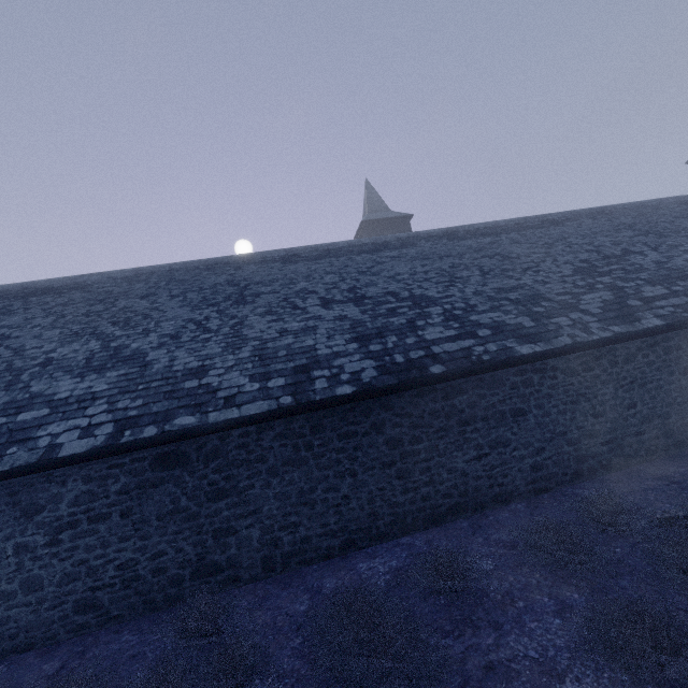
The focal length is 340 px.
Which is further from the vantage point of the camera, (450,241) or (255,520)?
(450,241)

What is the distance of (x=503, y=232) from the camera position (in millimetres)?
15125

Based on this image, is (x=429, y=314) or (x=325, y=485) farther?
(x=429, y=314)

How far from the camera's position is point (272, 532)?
6.29 m

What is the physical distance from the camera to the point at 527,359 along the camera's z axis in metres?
7.47

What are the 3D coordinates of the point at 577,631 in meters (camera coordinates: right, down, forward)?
(2.32, 2.85, 3.41)

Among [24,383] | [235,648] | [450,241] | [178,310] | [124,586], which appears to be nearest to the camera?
[235,648]

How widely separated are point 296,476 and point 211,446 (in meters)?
1.68

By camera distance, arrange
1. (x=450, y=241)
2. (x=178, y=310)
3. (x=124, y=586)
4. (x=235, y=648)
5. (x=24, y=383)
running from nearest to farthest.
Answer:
(x=235, y=648)
(x=124, y=586)
(x=24, y=383)
(x=178, y=310)
(x=450, y=241)

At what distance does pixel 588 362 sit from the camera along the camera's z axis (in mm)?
7906

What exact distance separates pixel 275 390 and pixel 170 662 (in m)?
4.09

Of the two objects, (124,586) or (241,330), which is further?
(241,330)

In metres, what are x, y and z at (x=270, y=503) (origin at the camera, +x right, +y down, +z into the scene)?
(-1.36, 2.96, 6.37)

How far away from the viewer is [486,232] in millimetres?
15195

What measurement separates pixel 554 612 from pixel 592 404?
5.24 meters

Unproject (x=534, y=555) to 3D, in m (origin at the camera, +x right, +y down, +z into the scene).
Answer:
(2.67, 2.96, 4.81)

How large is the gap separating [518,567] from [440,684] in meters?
2.14

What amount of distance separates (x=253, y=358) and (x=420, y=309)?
4.67m

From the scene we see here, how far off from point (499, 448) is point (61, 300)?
13363 millimetres

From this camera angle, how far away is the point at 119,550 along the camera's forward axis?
5879 mm

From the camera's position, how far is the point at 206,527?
6.14 metres

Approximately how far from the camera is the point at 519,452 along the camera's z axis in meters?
7.29

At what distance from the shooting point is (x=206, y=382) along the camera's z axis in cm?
728
